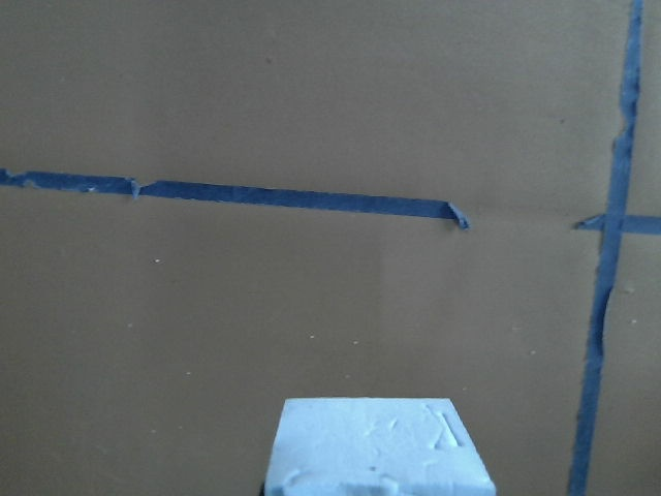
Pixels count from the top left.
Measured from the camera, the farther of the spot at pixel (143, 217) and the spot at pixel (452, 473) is the spot at pixel (143, 217).
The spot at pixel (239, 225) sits 27.5cm from the camera.
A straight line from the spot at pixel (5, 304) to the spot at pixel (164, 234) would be 11.2cm long.
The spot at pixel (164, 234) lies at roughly 27.9cm from the camera.
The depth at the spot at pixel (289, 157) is 26.9cm.
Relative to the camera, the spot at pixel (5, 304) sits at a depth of 29.2cm.
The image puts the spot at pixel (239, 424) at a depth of 28.8cm.
